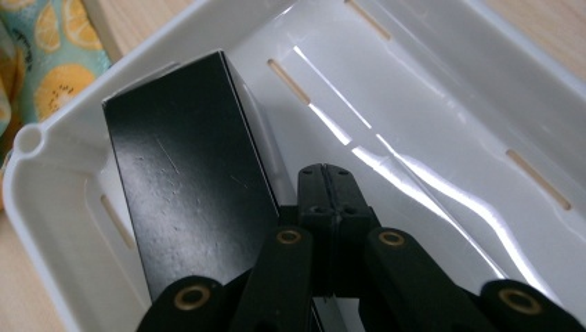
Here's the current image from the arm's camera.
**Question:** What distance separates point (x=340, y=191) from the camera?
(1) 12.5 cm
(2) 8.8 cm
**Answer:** 2

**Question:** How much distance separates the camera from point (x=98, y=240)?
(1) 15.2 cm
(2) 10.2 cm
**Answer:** 1

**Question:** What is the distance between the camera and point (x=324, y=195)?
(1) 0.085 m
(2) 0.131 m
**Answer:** 1

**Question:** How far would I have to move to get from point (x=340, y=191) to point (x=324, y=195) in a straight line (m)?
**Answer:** 0.006 m

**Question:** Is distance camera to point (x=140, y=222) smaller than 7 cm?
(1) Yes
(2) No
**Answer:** 2

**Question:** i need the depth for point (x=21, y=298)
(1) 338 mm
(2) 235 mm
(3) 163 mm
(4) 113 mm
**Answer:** 3

